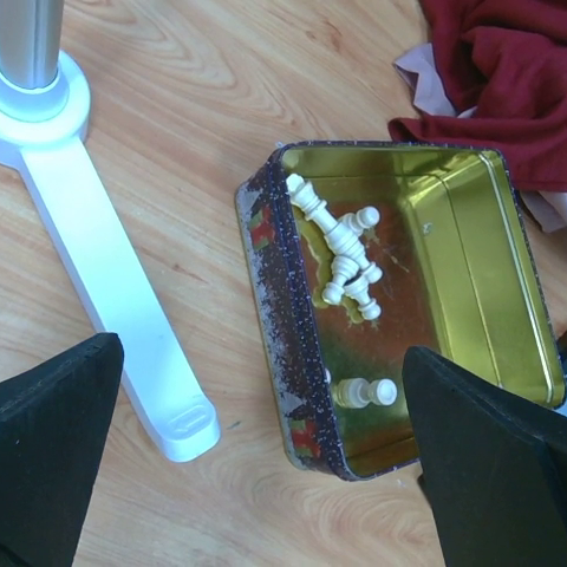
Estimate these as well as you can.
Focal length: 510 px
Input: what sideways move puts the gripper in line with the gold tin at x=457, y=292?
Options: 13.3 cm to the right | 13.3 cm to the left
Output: 13.3 cm to the right
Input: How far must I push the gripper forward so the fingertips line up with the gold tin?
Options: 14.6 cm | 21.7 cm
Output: 14.6 cm
